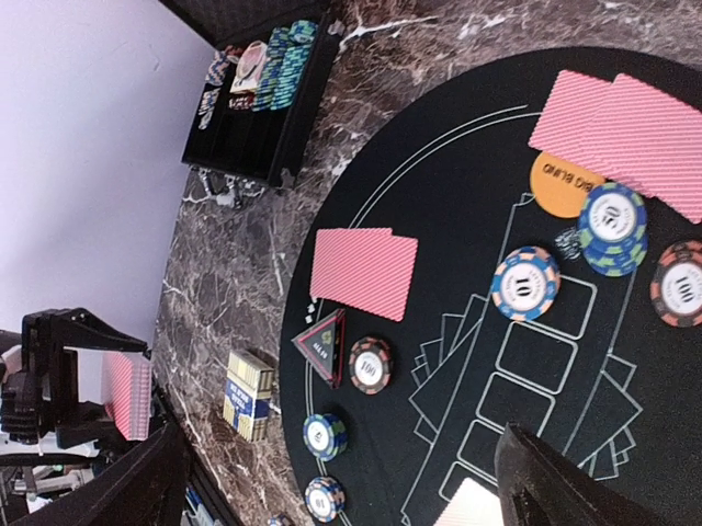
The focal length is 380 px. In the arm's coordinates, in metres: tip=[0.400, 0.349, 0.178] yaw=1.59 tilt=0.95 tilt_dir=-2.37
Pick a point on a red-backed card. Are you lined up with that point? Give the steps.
Red-backed card: pixel (644, 132)
Going straight down, the gripper lands at: (521, 380)
Gap right in the image ≈ 0.099 m
Gap up in the image ≈ 0.138 m
Image right, in the arm's axes = (cos(yaw), sin(yaw)) = (cos(1.59), sin(1.59)) = (-0.019, 1.000)
Image up, in the arm's axes = (-sin(yaw), cos(yaw)) = (-1.000, -0.019)
Move = gap right × image right + gap up × image up = 0.099 × (-0.019, 1.000) + 0.138 × (-1.000, -0.019) = (-0.140, 0.096) m
Goal = tip + move = (0.400, 0.349) + (-0.140, 0.096) = (0.260, 0.445) m
Length of the move = √((-0.140)² + 0.096²) = 0.170 m
Lined up (within 0.02 m)? 0.170 ≥ 0.02, so no
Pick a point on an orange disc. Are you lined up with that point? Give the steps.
Orange disc: pixel (562, 185)
Going straight down, the gripper lands at: (521, 380)
Gap right in the image ≈ 0.038 m
Gap up in the image ≈ 0.116 m
Image right, in the arm's axes = (cos(yaw), sin(yaw)) = (cos(1.59), sin(1.59)) = (-0.019, 1.000)
Image up, in the arm's axes = (-sin(yaw), cos(yaw)) = (-1.000, -0.019)
Move = gap right × image right + gap up × image up = 0.038 × (-0.019, 1.000) + 0.116 × (-1.000, -0.019) = (-0.117, 0.036) m
Goal = tip + move = (0.400, 0.349) + (-0.117, 0.036) = (0.283, 0.385) m
Length of the move = √((-0.117)² + 0.036²) = 0.122 m
Lined up (within 0.02 m)? 0.122 ≥ 0.02, so no
